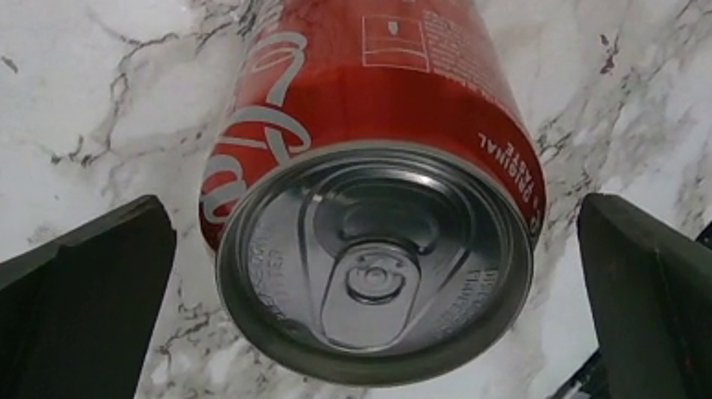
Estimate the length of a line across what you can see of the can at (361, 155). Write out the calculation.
Physical span ~ 5.9 cm
Endpoints: (226, 114), (543, 211)
Span in the image = sqrt((543 - 226)**2 + (211 - 114)**2) = 332 px
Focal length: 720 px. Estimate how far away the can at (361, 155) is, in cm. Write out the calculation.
Depth = focal length * physical span / span in the image = 720 * 5.9 / 332 = 12.8 cm
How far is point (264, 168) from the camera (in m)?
0.116
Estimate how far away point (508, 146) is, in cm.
12.4
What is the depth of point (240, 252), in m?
0.121
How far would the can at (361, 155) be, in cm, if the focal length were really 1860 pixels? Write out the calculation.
Depth = focal length * physical span / span in the image = 1860 * 5.9 / 332 = 33.1 cm
